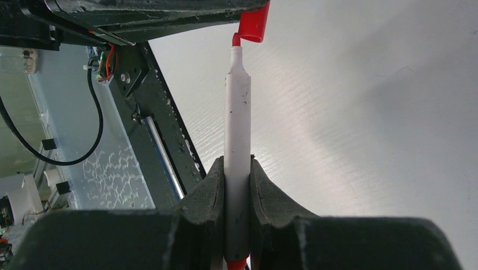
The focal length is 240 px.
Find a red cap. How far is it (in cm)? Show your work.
Position in the image: (253, 22)
Endpoints: (241, 17), (266, 22)
Apparent span = sqrt((266 - 241)^2 + (22 - 17)^2) = 25 px
Actual span ≈ 1.1 cm
Depth = focal length * actual span / apparent span = 240 * 1.1 / 25 = 10.6 cm
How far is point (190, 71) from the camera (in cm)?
25.2
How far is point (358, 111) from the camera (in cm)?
15.6
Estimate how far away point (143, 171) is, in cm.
34.3
